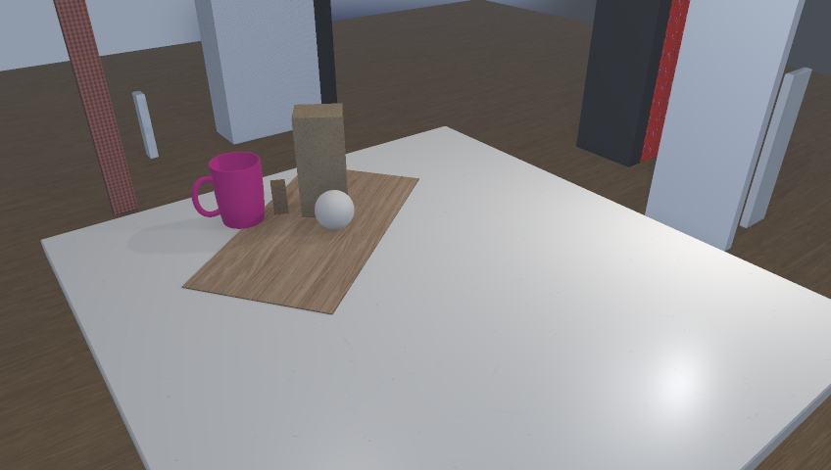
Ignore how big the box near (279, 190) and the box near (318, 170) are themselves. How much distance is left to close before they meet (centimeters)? 2.4
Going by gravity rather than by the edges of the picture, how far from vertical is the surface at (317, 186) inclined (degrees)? 0
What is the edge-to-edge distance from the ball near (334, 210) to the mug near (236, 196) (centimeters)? 9.4
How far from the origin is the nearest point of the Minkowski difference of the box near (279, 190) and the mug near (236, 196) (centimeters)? 1.2
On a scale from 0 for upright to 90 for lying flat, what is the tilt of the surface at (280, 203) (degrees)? 0
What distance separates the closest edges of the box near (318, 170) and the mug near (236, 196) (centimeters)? 6.0
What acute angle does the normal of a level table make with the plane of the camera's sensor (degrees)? 31
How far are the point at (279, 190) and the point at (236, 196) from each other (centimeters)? 8.4
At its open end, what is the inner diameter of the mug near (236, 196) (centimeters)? 7.8
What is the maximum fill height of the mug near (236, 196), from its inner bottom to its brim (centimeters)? 10.2
